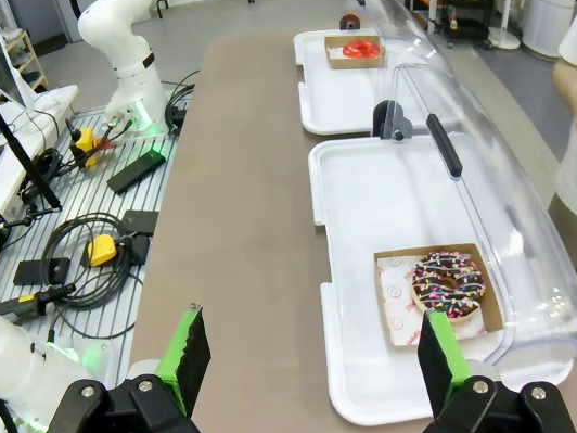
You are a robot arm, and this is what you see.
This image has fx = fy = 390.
Which of the two, the point at (425,90) or the point at (503,42), is further from the camera? the point at (503,42)
black handle visible? yes
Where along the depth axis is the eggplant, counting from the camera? I'd need a view that shows the eggplant, and this one doesn't.
